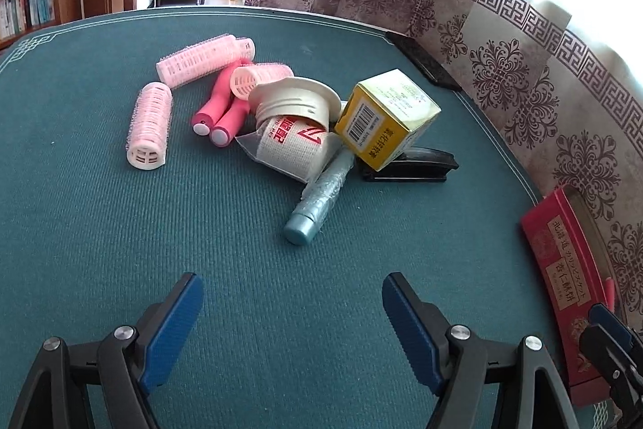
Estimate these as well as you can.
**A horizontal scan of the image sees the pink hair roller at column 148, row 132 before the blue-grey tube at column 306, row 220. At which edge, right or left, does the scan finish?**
right

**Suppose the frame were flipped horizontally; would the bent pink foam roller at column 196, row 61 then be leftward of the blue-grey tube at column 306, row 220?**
no

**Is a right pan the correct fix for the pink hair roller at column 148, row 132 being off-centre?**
no

